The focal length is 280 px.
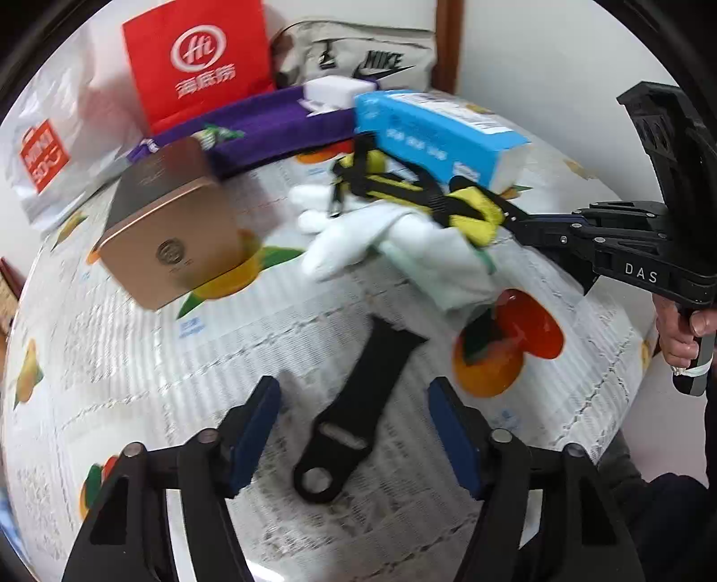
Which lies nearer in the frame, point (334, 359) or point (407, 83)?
point (334, 359)

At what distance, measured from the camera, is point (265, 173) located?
0.23 meters

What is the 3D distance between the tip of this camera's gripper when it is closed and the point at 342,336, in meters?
0.02

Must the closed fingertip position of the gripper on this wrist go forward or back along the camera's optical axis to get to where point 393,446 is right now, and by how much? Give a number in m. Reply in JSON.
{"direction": "back", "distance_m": 0.023}

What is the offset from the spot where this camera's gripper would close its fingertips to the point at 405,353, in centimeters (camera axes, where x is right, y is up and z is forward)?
(2.6, 1.4, 0.2)

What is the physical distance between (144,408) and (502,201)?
260 mm

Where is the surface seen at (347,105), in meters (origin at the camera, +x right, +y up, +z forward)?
(-0.007, 0.249, 0.265)

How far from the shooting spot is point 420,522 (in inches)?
3.44

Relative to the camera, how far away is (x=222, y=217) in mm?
134

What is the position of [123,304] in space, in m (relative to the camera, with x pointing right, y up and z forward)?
(-0.167, 0.005, 0.148)

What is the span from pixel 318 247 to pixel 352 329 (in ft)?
0.15

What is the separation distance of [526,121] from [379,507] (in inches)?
30.32

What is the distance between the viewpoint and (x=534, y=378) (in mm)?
122

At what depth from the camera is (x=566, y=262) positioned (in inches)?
6.06

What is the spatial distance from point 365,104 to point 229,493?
0.975ft

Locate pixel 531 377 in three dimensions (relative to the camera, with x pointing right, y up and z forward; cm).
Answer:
(9.5, -3.6, 12.2)

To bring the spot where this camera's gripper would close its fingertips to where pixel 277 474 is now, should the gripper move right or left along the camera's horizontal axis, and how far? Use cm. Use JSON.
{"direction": "left", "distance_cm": 3.2}

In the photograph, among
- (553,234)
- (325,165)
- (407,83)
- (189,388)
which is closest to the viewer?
(189,388)

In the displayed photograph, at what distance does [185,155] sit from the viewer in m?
0.14

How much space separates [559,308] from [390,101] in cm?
22.4

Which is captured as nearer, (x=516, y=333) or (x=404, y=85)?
(x=516, y=333)

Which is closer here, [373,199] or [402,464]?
[402,464]

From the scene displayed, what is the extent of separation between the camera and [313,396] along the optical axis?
0.394 feet

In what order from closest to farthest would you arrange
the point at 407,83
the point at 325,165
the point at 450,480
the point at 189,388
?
the point at 450,480 → the point at 189,388 → the point at 325,165 → the point at 407,83

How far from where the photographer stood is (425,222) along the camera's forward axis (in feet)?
0.41

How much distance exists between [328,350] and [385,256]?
69mm

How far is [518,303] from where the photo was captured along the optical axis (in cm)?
15.0
